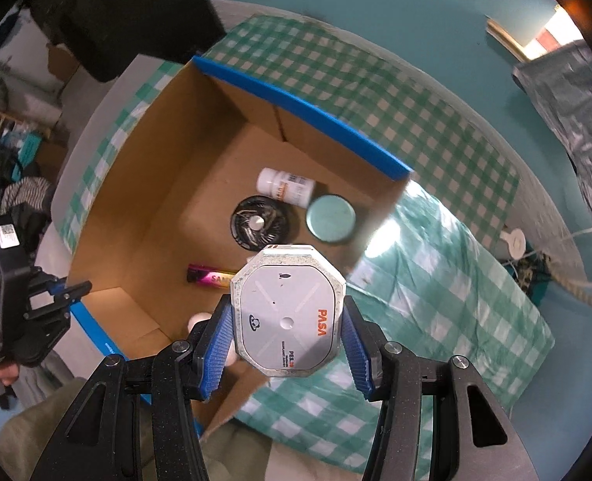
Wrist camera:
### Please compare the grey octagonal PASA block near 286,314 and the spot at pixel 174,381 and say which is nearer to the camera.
the spot at pixel 174,381

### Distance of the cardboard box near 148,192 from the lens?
10 inches

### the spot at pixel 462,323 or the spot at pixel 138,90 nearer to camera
the spot at pixel 462,323

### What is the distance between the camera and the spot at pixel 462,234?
10 inches

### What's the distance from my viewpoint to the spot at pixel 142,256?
11 inches

